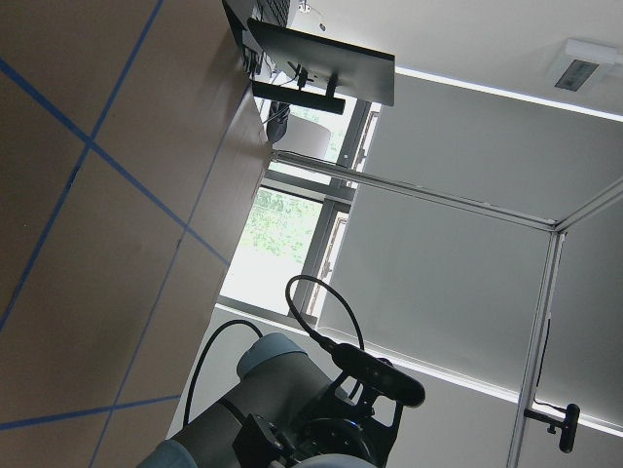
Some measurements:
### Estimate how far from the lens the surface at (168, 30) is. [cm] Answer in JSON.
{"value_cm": 72.4}

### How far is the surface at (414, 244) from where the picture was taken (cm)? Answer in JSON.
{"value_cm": 260.4}

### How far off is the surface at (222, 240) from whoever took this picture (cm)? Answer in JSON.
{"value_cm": 125.9}

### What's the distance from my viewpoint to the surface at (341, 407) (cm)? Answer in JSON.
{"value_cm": 42.3}

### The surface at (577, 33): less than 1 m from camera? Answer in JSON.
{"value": false}

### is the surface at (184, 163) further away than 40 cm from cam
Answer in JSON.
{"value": true}

